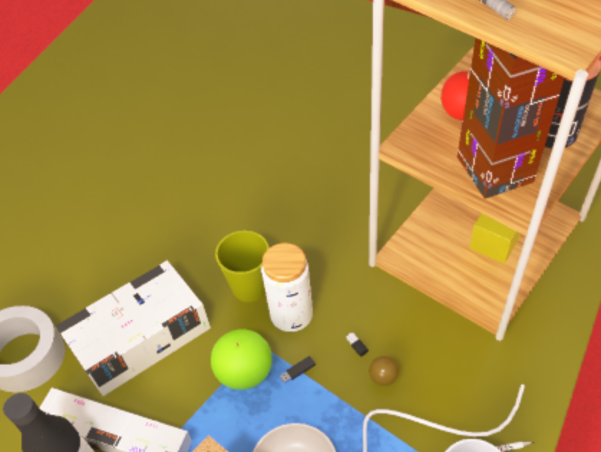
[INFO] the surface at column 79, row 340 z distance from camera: 105.6 cm
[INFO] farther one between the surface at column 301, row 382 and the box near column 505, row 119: The surface at column 301, row 382
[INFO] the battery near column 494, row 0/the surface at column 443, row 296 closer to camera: The battery near column 494, row 0
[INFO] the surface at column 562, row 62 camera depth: 70.9 cm
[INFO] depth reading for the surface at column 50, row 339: 108.6 cm
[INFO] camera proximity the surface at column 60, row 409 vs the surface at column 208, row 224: The surface at column 60, row 409
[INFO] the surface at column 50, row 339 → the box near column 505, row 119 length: 68.6 cm
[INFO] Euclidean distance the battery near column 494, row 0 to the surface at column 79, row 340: 69.0 cm
